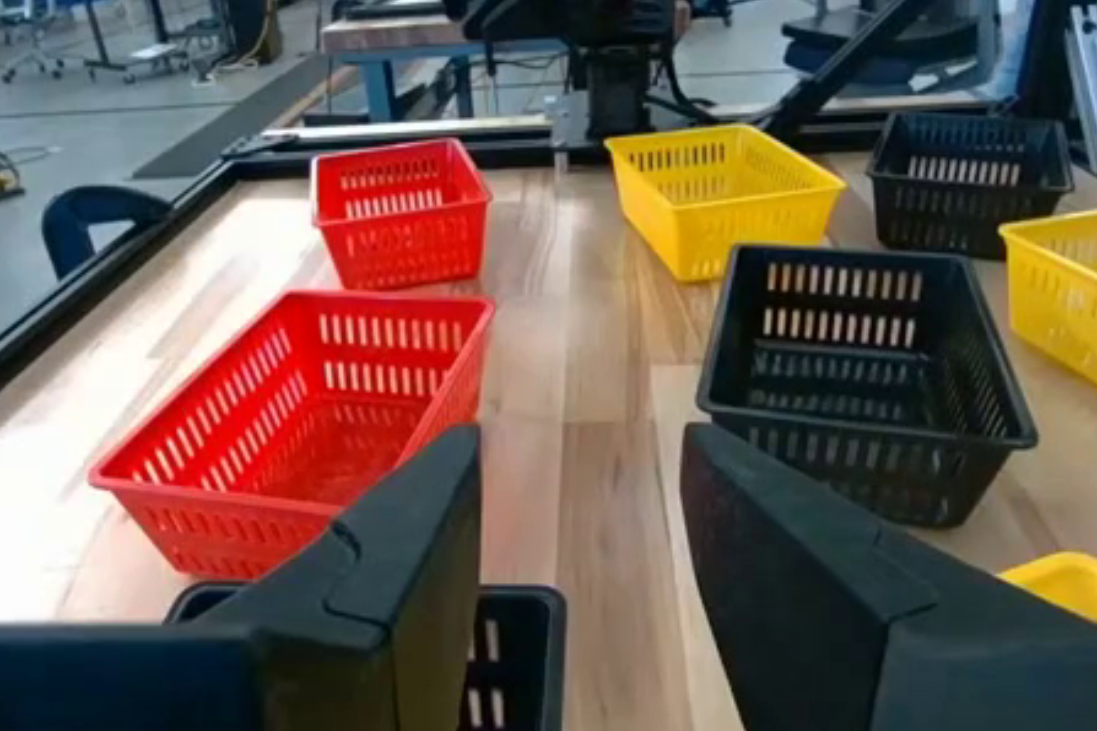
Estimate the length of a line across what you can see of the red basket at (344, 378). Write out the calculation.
Physical size ≈ 16.7 cm
Edge pixels: (145, 531), (460, 296)
Apparent size = √((460 − 145)² + (531 − 296)²) = 393 px
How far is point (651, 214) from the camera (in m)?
0.530
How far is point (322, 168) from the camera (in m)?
0.606
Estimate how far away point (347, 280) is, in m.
0.538
